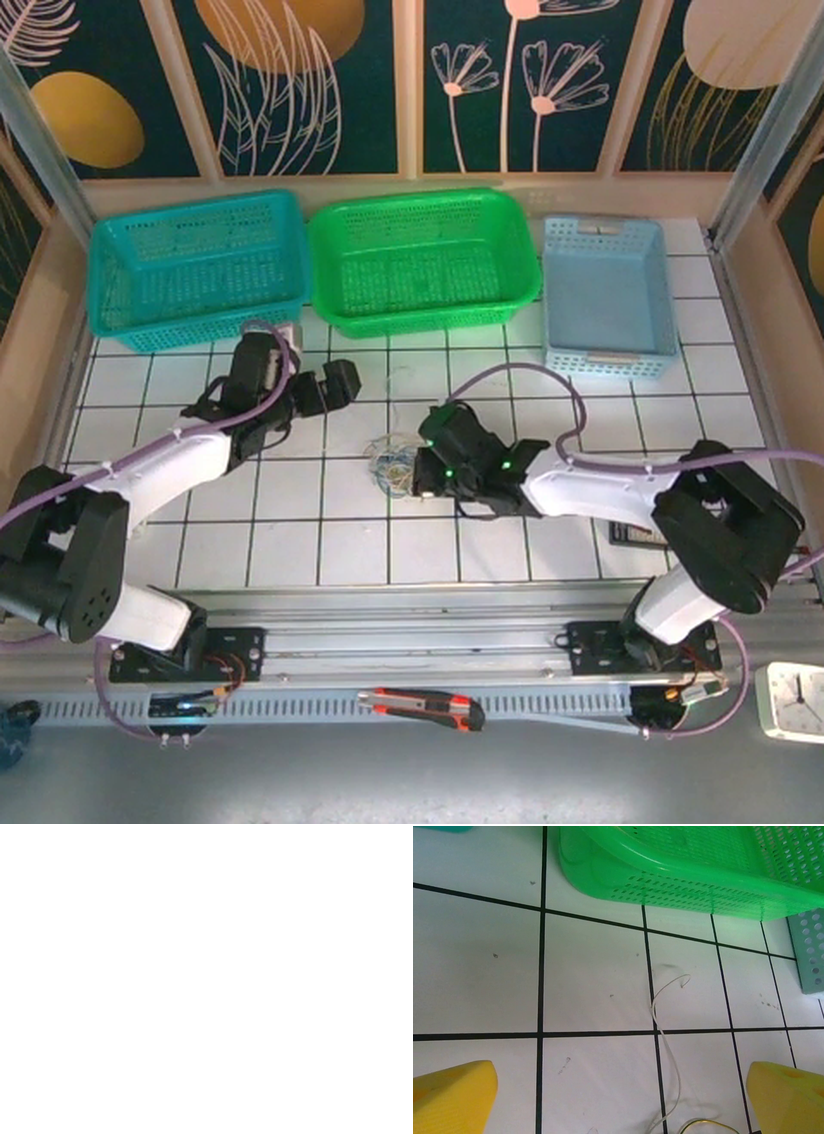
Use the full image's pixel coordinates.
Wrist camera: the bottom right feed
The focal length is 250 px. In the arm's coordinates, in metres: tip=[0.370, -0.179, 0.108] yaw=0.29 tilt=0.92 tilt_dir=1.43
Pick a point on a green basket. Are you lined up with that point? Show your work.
Green basket: pixel (670, 871)
Going straight down, the gripper lands at: (551, 1072)
Gap right in the picture ≈ 0.036 m
Gap up in the picture ≈ 0.114 m
Picture right, in the arm's axes = (cos(yaw), sin(yaw)) = (cos(0.29), sin(0.29)) = (0.958, 0.286)
Picture up, in the arm's axes = (-sin(yaw), cos(yaw)) = (-0.286, 0.958)
Move = gap right × picture right + gap up × picture up = 0.036 × (0.958, 0.286) + 0.114 × (-0.286, 0.958) = (0.002, 0.120) m
New position = tip + move = (0.370, -0.179) + (0.002, 0.120) = (0.372, -0.059) m
Length of the move = √(0.002² + 0.120²) = 0.120 m
Lined up (within 0.02 m)? 0.120 ≥ 0.02, so no
